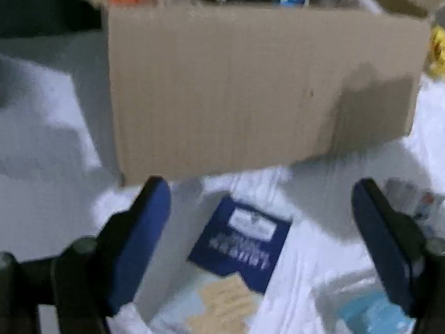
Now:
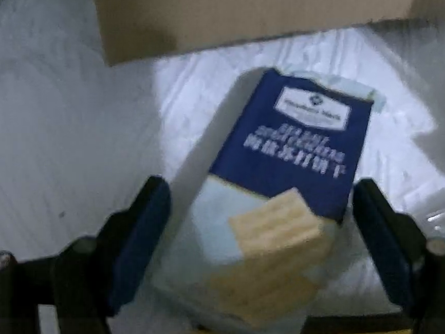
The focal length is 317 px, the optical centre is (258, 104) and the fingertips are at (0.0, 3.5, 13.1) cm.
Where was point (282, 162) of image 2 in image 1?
[231, 257]
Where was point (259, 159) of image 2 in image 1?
[217, 253]
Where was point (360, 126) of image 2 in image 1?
[281, 238]
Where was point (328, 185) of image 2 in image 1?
[257, 273]
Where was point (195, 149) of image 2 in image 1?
[175, 245]
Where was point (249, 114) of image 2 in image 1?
[212, 225]
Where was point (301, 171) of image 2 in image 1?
[242, 263]
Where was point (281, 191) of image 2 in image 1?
[230, 273]
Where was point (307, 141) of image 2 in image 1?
[246, 245]
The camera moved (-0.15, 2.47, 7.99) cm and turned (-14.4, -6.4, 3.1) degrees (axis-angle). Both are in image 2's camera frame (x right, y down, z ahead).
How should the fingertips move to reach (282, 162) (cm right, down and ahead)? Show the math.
In image 1: (231, 257)
Lens distortion: too large to triangulate
Estimated depth ≈ 11.4 cm
Right of the camera = (x - centre x) × depth / focal length = (282 - 258) × 11.4 / 317 = 0.9 cm
Down from the camera = (y - centre y) × depth / focal length = (162 - 104) × 11.4 / 317 = 2.1 cm
Offset = (right, down, depth) - fingertips = (0.9, 2.1, 11.4) - (0.0, 3.5, 13.1) = (0.9, -1.4, -1.7) cm
Between the fingers? maybe
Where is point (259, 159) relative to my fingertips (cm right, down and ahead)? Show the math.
In image 1: (217, 253)
Lens distortion: too large to triangulate
Estimated depth ≈ 11.5 cm
Right of the camera = (x - centre x) × depth / focal length = (259 - 258) × 11.5 / 317 = 0.0 cm
Down from the camera = (y - centre y) × depth / focal length = (159 - 104) × 11.5 / 317 = 2.0 cm
Offset = (right, down, depth) - fingertips = (0.0, 2.0, 11.5) - (0.0, 3.5, 13.1) = (0.0, -1.5, -1.6) cm
Between the fingers? no
